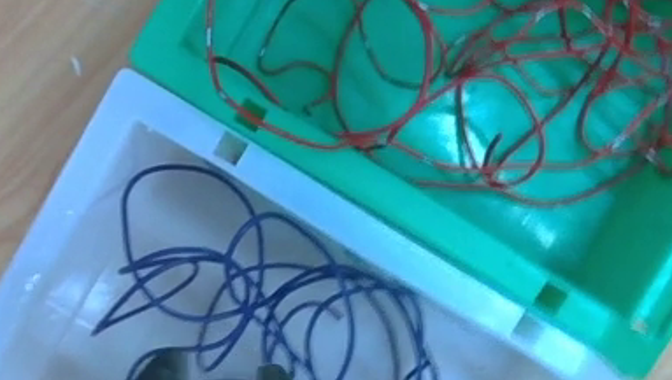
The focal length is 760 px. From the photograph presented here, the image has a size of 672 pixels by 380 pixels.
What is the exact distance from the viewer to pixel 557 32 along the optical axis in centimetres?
27.6

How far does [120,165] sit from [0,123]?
9.7cm

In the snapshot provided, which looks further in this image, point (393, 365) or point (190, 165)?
point (393, 365)

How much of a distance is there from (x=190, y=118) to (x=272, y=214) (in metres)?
0.048

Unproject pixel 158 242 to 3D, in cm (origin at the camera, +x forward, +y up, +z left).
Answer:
(22.0, -1.6, 5.3)

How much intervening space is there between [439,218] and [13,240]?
158 millimetres

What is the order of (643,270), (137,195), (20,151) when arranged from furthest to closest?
1. (20,151)
2. (643,270)
3. (137,195)

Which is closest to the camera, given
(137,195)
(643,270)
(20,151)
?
(137,195)

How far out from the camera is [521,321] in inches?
7.81

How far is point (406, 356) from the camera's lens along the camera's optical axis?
0.267 metres

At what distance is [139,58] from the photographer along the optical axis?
0.626ft

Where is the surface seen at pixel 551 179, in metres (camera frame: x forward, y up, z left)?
(0.278, 0.003, -0.073)

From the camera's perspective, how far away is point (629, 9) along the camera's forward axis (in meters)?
0.241

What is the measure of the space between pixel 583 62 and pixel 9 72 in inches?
7.86

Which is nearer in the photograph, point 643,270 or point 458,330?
point 643,270

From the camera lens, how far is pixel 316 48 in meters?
0.271

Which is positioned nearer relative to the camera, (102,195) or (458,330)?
(102,195)

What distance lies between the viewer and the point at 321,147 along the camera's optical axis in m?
0.191

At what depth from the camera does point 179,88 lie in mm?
191

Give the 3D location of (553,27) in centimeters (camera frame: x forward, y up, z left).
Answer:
(27.6, 5.4, -7.1)

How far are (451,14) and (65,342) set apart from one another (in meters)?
0.168

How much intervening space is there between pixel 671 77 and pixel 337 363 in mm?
144

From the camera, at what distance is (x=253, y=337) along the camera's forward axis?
260 millimetres
